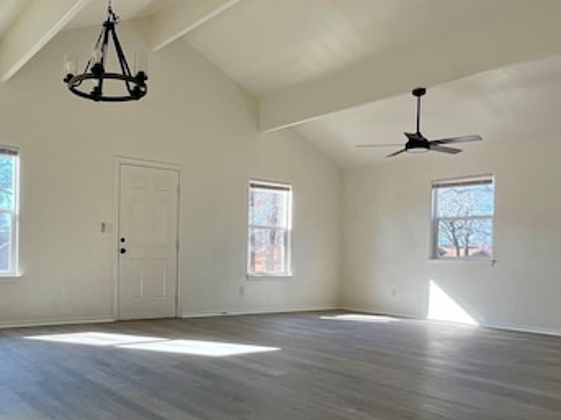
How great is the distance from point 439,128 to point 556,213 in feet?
5.82

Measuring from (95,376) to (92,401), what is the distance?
23.9 inches

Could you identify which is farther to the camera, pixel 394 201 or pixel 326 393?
pixel 394 201

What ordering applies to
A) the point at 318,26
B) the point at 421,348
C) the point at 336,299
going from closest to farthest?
1. the point at 421,348
2. the point at 318,26
3. the point at 336,299

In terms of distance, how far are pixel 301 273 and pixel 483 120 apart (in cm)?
345

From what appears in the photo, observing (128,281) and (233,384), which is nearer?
(233,384)

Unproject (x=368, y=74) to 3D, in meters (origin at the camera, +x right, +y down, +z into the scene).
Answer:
(1.00, -1.61, 6.77)

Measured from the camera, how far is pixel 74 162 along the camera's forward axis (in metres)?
6.14

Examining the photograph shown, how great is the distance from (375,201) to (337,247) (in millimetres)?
1039

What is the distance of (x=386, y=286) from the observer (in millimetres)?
8828

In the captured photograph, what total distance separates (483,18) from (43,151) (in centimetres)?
487

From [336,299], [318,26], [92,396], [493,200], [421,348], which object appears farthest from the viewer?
[336,299]

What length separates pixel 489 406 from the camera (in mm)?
3347

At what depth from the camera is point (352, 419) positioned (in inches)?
114

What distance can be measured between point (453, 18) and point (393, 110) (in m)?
1.78

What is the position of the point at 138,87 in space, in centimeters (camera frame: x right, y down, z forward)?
(-118, -100, 426)

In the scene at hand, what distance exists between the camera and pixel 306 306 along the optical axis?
8.89 meters

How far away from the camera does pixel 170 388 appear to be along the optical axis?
328 centimetres

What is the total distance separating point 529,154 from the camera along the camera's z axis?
748 centimetres

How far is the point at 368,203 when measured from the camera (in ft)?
30.2

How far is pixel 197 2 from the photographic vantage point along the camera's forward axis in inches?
230

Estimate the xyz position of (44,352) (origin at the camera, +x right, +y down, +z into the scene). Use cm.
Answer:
(-204, 124, 415)

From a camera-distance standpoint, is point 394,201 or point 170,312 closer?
point 170,312
